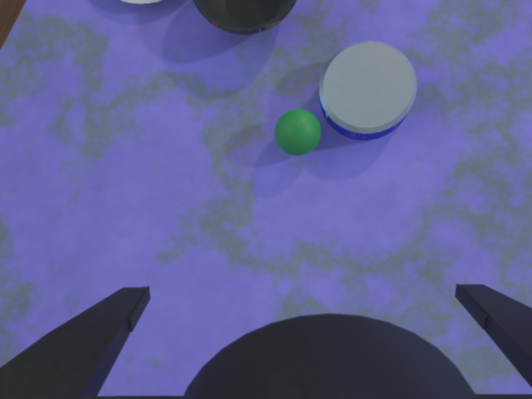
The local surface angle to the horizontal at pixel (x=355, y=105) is 0 deg.
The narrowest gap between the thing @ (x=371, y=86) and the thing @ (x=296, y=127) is 9 millimeters.
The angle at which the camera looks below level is 80 deg.
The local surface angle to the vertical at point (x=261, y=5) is 90 deg.
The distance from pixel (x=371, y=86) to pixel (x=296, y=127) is 75 millimeters.
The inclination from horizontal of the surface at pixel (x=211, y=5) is 54 deg.
